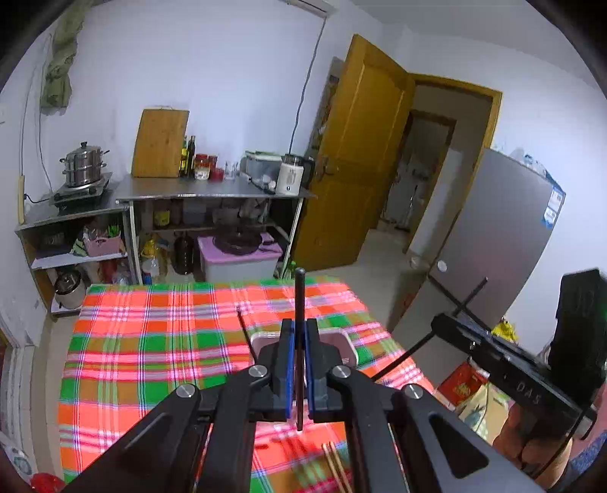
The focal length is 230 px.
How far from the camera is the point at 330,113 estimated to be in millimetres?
1268

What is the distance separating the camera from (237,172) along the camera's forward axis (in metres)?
1.53

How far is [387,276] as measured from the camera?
2.37 m

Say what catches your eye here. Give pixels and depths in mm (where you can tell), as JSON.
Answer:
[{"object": "pink tray", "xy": [341, 341]}, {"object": "steamer pot", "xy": [84, 162]}, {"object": "grey fridge", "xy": [504, 234]}, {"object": "black chopstick", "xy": [299, 292]}, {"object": "wooden door", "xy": [356, 151], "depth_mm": 1557}]

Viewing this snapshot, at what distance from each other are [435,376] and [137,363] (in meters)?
1.50

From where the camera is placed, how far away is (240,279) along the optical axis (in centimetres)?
148.8

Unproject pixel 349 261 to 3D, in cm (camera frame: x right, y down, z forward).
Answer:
(49.7, -3.4, 234.0)

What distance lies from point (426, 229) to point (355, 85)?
2141mm

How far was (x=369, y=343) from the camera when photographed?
0.52 m

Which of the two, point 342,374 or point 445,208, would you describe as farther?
point 445,208

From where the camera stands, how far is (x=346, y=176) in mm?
1650

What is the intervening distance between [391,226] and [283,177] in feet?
9.63

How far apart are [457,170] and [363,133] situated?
5.345 ft

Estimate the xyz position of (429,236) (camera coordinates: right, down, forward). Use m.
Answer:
(1.692, -0.385, 2.724)

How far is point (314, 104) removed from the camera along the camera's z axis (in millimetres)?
1513

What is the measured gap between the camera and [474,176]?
0.84 metres

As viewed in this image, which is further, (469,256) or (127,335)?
(469,256)

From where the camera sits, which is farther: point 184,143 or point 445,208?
point 445,208
